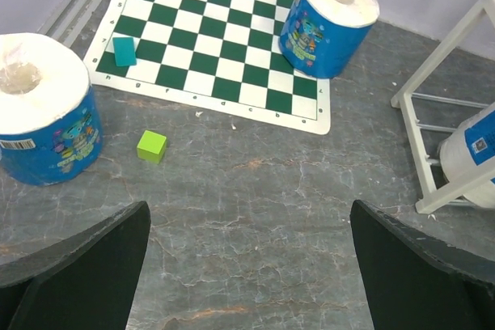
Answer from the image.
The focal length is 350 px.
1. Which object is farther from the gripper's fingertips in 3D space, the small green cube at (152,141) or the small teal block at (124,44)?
the small teal block
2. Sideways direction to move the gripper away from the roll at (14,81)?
right
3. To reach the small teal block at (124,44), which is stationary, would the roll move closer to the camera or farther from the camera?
farther
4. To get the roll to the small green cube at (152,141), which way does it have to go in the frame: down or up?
down
